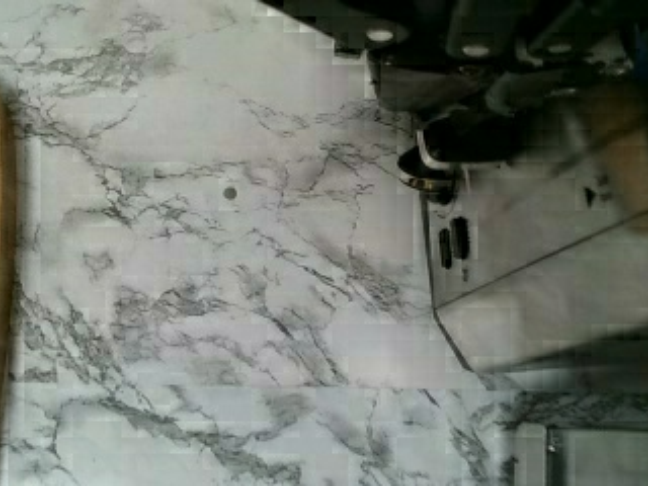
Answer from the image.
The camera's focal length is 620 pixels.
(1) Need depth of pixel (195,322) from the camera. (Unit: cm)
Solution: 27.2 cm
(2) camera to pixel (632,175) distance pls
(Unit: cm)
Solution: 14.6 cm
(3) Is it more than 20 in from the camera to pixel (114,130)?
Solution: no
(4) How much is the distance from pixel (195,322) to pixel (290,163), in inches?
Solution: 3.4 in
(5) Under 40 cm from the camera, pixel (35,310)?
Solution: yes
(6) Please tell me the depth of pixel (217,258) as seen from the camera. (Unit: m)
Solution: 0.281 m
